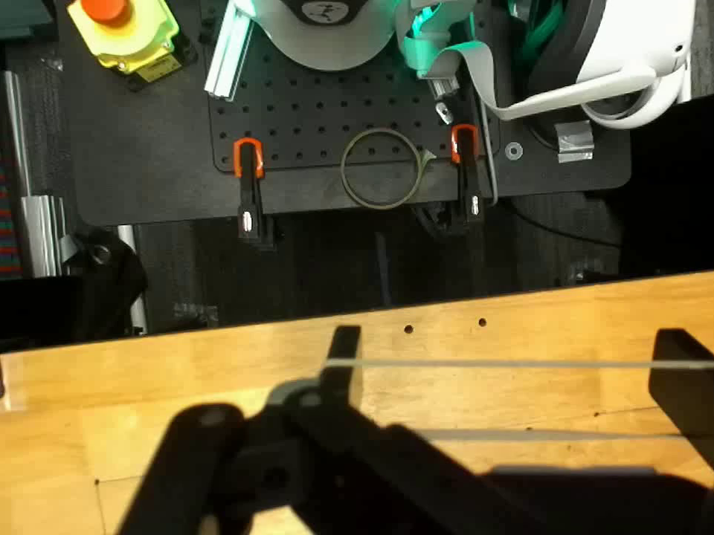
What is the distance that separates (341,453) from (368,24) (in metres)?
0.580

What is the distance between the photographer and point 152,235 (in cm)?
141.3

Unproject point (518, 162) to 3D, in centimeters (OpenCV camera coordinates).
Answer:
(19.1, -12.4, 63.0)

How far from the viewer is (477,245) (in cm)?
139.5

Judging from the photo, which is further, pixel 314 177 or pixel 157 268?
pixel 157 268

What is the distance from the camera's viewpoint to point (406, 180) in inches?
24.81

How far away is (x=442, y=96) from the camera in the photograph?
623 mm

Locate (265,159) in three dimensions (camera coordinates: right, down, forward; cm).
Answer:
(-10.2, -12.2, 62.7)

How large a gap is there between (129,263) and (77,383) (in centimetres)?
68.0

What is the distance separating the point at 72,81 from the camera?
24.97 inches

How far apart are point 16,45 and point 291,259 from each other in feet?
2.535

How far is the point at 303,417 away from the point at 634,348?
0.555m

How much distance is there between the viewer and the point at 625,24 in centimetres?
48.3

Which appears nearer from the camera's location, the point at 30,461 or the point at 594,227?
the point at 30,461

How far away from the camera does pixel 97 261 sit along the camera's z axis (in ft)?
3.951

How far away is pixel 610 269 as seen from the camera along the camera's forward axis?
1391 millimetres

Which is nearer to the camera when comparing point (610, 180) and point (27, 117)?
point (610, 180)
